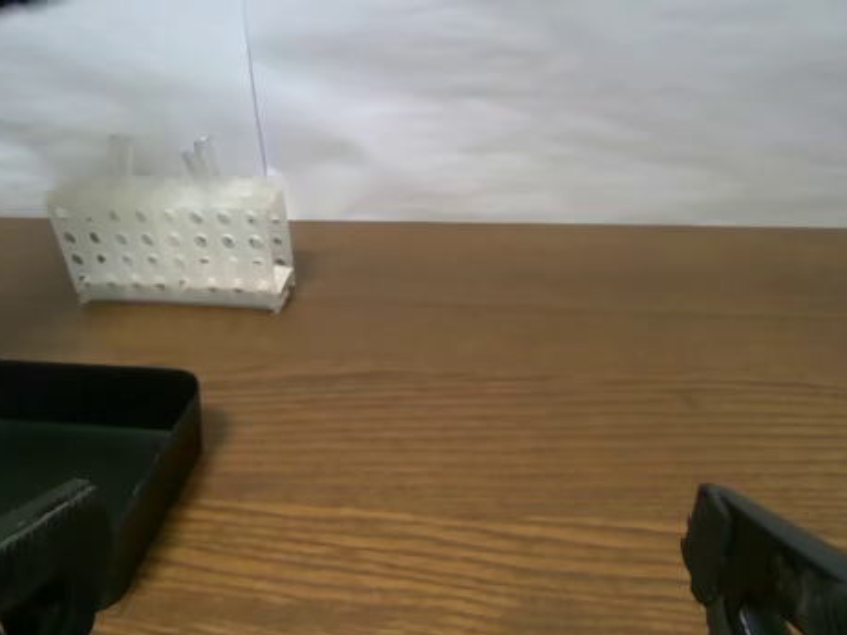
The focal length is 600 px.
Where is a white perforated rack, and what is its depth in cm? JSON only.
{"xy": [172, 238], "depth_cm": 46.1}
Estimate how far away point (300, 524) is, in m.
0.31
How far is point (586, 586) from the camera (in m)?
0.27
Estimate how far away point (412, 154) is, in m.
0.59
